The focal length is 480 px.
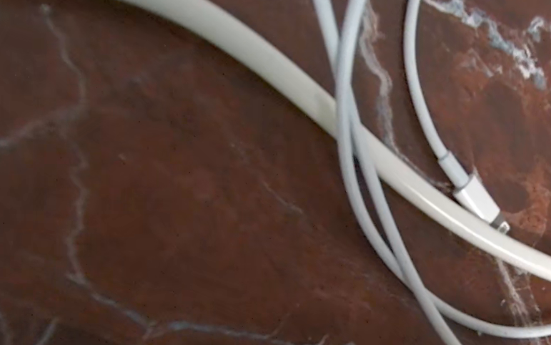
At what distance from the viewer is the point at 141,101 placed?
0.348ft

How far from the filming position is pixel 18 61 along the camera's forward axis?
0.10m

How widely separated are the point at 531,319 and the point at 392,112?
71 millimetres

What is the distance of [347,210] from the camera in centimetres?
11.4

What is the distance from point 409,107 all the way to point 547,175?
0.05 meters

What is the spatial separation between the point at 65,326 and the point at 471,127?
102 millimetres

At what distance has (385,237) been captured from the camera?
116 mm

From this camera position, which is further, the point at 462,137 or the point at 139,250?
the point at 462,137

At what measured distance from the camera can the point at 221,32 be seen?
0.347 feet

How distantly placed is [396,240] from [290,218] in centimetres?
2.6

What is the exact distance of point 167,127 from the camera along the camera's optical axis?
107 mm

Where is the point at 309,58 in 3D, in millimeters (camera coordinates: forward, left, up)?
(116, -9, 23)

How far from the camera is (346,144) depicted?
112 millimetres

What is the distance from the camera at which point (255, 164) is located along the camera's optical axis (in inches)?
4.33

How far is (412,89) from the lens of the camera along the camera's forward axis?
122mm

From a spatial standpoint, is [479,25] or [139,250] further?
[479,25]

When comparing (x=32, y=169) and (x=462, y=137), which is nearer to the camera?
(x=32, y=169)

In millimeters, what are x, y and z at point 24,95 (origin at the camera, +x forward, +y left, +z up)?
(101, 40, 11)

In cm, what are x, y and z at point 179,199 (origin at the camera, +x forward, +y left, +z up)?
(10.5, 1.7, -0.6)

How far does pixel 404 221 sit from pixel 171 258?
5.4 centimetres
